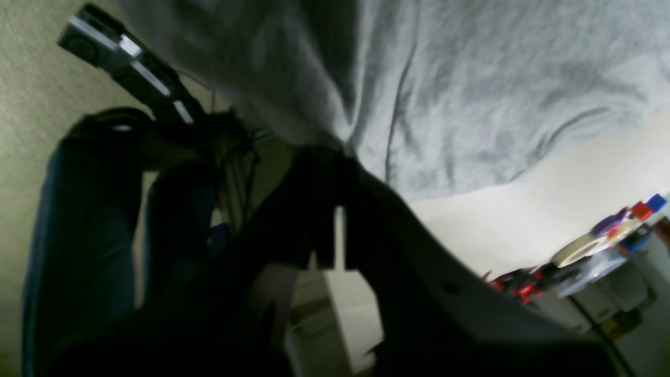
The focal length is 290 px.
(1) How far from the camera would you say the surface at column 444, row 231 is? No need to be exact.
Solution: 14 inches
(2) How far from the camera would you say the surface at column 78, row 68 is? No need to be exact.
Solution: 28 inches
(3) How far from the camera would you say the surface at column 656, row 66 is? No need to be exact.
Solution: 10 inches
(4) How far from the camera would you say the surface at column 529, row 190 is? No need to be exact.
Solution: 14 inches
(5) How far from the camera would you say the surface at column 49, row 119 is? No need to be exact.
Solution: 30 inches
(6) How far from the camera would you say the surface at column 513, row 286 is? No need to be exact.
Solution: 25 inches
